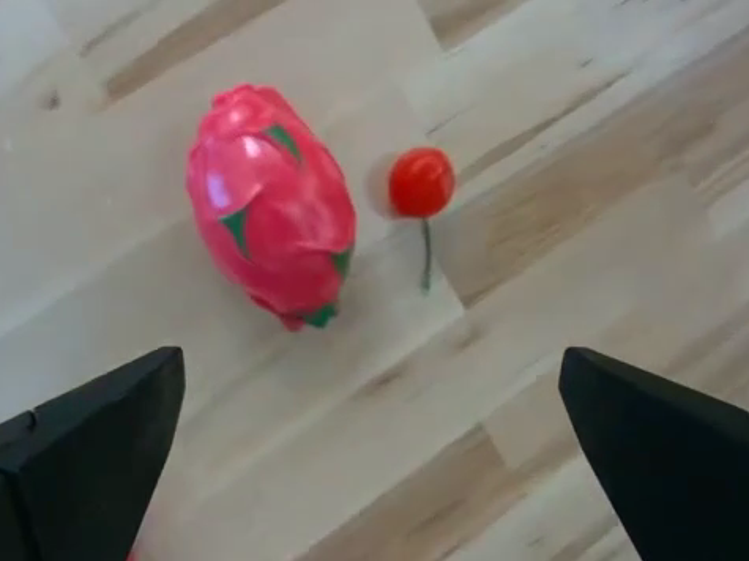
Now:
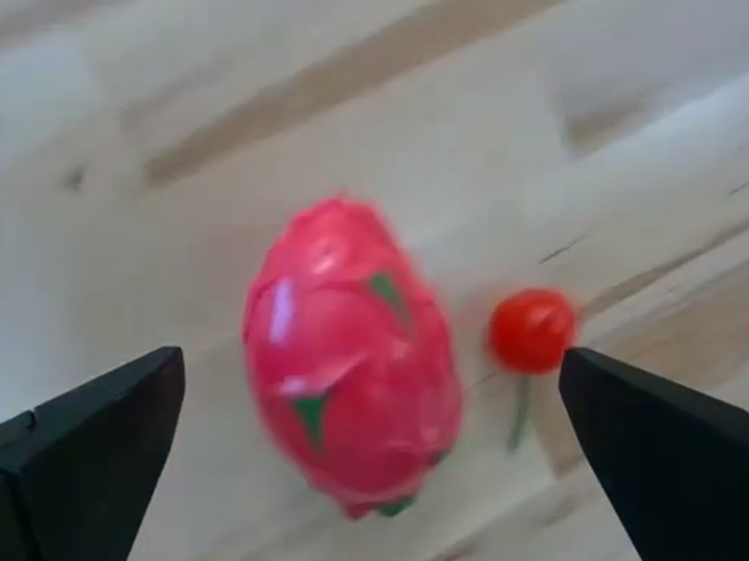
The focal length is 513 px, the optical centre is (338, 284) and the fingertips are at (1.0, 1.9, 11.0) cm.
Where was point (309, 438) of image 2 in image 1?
[238, 245]
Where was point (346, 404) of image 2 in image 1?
[261, 217]
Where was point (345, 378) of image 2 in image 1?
[258, 197]
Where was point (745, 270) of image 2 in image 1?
[600, 128]
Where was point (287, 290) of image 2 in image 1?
[211, 144]
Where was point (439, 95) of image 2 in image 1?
[326, 8]
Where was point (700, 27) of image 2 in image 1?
out of view
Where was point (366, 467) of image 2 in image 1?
[286, 272]
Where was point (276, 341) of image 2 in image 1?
[207, 179]
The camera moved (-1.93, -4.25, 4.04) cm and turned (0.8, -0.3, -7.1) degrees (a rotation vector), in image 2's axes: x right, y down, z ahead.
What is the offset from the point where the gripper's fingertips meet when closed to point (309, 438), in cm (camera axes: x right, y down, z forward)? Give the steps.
Same point in image 1: (238, 245)
Lens distortion: small
Corrected for the turn = (238, 245) rotated by (-0.8, 0.3, 7.1) degrees = (246, 240)
Parallax in y = 240 - 438 = -198 px
Pixels from centre = 240 - 284 = -44 px
Depth = (focal length × move down - pixels from centre × move ahead) / parallax = (513 × (-4.25) - (-44) × 4.04) / (-198) = (-2180.25 - (-177.76)) / (-198) = -2002.49 / (-198) = 10.1 cm
Right of the camera = (x - centre x) × depth / focal length = (309 - 338) × 10.1 / 513 = -0.6 cm
Down from the camera = (y - centre y) × depth / focal length = (438 - 284) × 10.1 / 513 = 3.0 cm
From the fingertips = (right, down, depth) - fingertips = (-0.6, 3.0, 10.1) - (1.0, 1.9, 11.0) = (-1.6, 1.1, -0.9) cm
If I closed now, would that point be between the fingertips? yes
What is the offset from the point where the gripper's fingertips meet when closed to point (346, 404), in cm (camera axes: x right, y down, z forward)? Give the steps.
Same point in image 1: (261, 217)
Lens distortion: small
Corrected for the turn = (261, 217) rotated by (-0.8, 0.3, 7.1) degrees = (272, 215)
Parallax in y = 215 - 404 = -189 px
Pixels from centre = 215 - 284 = -69 px
Depth = (focal length × move down - pixels from centre × move ahead) / parallax = (513 × (-4.25) - (-69) × 4.04) / (-189) = (-2180.25 - (-278.76)) / (-189) = -1901.49 / (-189) = 10.1 cm
Right of the camera = (x - centre x) × depth / focal length = (346 - 338) × 10.1 / 513 = 0.2 cm
Down from the camera = (y - centre y) × depth / focal length = (404 - 284) × 10.1 / 513 = 2.4 cm
From the fingertips = (right, down, depth) - fingertips = (0.2, 2.4, 10.1) - (1.0, 1.9, 11.0) = (-0.8, 0.5, -0.9) cm
If I closed now, would that point be between the fingertips? yes
